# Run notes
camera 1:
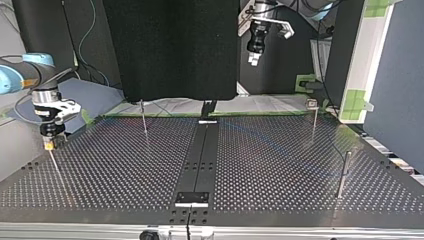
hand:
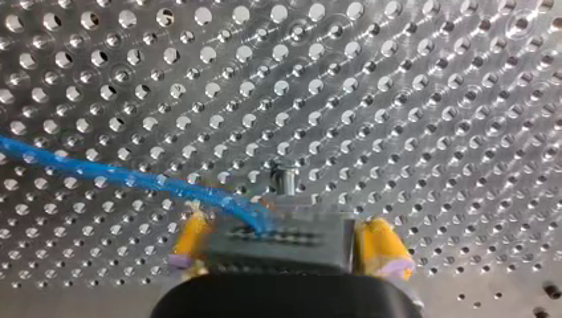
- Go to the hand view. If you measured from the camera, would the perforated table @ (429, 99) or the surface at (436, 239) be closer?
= perforated table @ (429, 99)
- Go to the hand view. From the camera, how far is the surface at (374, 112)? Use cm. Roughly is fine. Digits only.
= 24
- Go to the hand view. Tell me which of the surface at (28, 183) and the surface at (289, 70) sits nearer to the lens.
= surface at (289, 70)
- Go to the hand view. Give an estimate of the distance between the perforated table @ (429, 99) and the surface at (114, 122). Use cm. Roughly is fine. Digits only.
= 19
